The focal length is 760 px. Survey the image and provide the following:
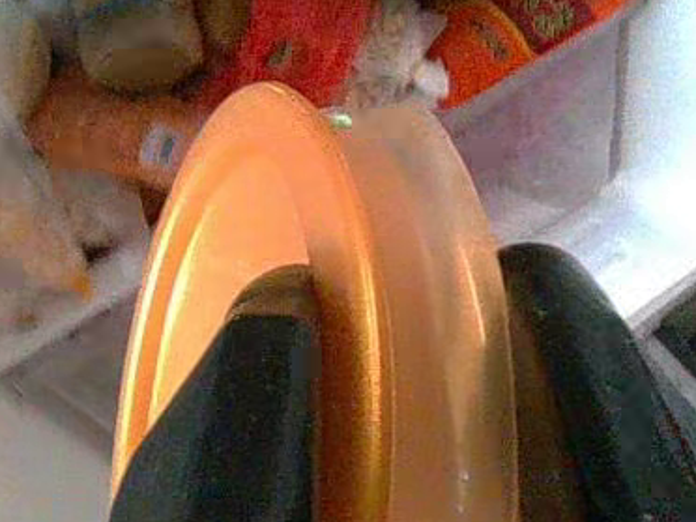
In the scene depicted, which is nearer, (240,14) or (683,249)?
(240,14)

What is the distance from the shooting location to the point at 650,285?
587mm

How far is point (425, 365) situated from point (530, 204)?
1.915ft

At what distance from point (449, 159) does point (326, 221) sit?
0.019 m

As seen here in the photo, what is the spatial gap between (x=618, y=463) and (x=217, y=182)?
0.122 m

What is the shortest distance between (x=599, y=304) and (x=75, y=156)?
38.9 cm

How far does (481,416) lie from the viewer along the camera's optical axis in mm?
79

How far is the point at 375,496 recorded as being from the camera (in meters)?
0.077

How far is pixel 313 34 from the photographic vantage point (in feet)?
1.343

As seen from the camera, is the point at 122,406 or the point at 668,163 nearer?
the point at 122,406

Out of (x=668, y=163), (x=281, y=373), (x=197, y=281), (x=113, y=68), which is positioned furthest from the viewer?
(x=668, y=163)

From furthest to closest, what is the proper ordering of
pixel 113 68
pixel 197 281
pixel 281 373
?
pixel 113 68 → pixel 197 281 → pixel 281 373

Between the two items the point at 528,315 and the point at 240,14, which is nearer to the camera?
the point at 528,315

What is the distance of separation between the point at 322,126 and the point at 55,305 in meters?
0.365

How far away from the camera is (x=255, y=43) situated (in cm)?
40.7

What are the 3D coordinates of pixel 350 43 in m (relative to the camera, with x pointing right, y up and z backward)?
(0.001, 0.121, -0.415)

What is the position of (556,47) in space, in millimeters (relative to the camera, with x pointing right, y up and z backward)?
(125, 128, -449)

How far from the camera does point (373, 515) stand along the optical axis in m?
0.077

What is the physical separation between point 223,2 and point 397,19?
0.327ft

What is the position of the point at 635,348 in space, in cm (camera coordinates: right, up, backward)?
(2.7, -0.8, -7.3)

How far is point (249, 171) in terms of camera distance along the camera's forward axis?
156 mm

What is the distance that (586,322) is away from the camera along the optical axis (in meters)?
0.074

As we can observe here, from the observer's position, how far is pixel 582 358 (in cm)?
7.0
